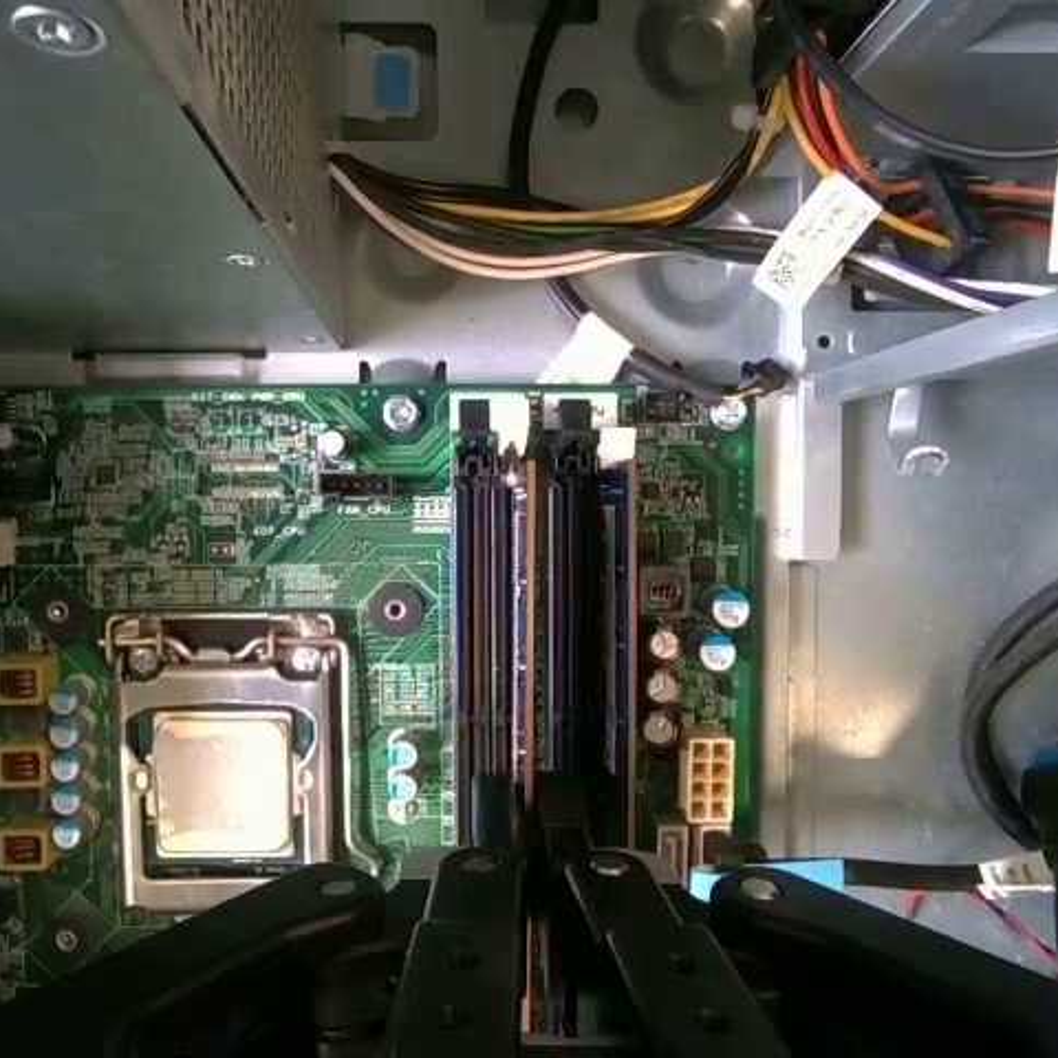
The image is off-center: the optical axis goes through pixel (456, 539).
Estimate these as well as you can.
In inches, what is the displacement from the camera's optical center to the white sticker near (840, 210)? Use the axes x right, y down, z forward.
(2.8, -2.4, 6.4)

